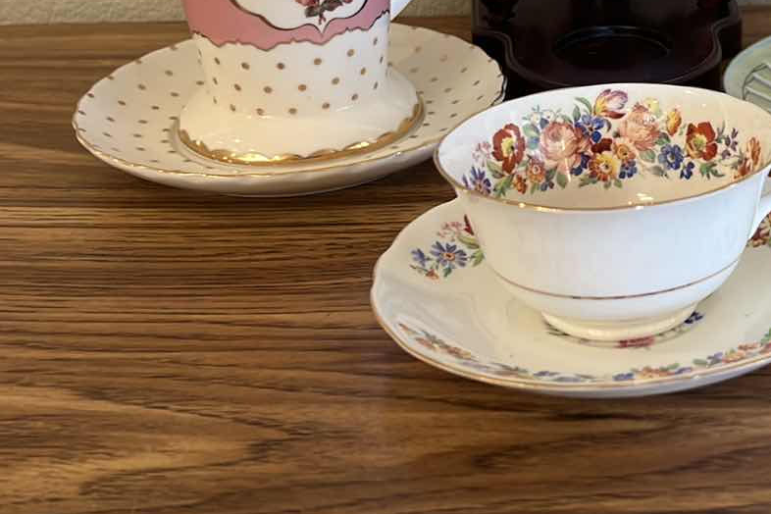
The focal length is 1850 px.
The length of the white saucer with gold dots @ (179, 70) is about 15cm.
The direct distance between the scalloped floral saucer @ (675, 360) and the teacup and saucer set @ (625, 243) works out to 3cm.
